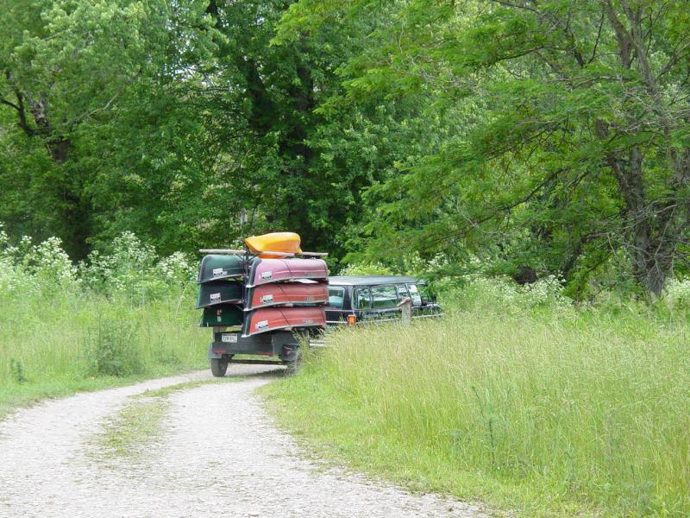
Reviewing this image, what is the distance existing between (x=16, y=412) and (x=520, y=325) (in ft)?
21.7

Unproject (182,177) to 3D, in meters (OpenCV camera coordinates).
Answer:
(-5.69, -2.85, 31.36)

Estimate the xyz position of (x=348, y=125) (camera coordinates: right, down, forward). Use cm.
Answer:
(13, -453, 3050)

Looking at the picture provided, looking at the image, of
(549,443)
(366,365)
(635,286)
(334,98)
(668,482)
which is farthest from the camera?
(334,98)

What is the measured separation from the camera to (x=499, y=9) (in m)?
16.9

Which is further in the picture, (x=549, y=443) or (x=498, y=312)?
(x=498, y=312)

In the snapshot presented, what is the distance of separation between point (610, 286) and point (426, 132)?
15.5 m

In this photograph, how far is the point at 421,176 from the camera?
16703mm

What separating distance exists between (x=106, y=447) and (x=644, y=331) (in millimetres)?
5826

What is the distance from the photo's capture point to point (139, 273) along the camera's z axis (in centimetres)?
2602

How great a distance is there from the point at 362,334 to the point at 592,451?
7679 mm

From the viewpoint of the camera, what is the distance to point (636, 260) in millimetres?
16516

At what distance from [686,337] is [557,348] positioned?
1284 millimetres

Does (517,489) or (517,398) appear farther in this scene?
(517,398)

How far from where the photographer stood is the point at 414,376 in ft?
34.3

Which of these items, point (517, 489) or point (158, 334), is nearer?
point (517, 489)

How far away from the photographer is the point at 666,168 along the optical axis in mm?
17375

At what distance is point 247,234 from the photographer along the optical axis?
32906 mm

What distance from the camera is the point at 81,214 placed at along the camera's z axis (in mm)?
40594

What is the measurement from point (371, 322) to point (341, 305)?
1.36m

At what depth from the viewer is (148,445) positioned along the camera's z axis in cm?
927

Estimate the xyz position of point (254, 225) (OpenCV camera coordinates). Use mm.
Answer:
(-3343, -1220, 32938)

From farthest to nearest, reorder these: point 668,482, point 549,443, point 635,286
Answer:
point 635,286 > point 549,443 > point 668,482
